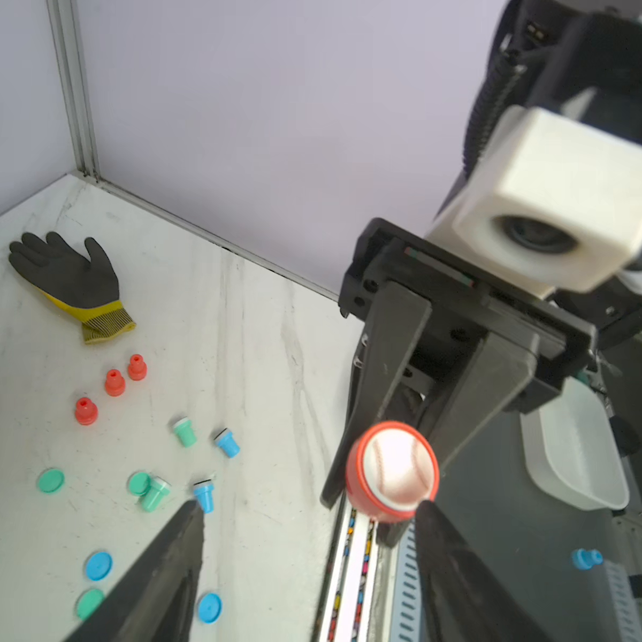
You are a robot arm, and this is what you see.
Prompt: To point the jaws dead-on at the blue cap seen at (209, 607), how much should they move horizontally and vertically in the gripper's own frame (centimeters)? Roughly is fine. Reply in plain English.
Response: Shift 12 centimetres to the left and 38 centimetres down.

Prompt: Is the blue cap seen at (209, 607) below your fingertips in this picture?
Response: Yes.

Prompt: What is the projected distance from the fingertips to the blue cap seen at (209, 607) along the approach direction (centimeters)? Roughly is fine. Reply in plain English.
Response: Roughly 17 centimetres ahead of the tips.

